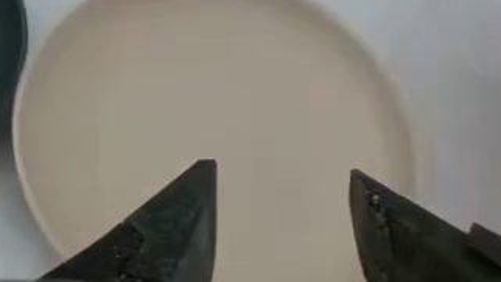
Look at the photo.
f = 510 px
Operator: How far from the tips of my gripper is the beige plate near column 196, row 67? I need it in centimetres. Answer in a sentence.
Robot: The distance separating the beige plate from the fingertips is 18 centimetres.
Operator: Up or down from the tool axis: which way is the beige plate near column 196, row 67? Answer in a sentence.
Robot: To aim directly at the beige plate near column 196, row 67, the end effector must shift, in its own frame, down.
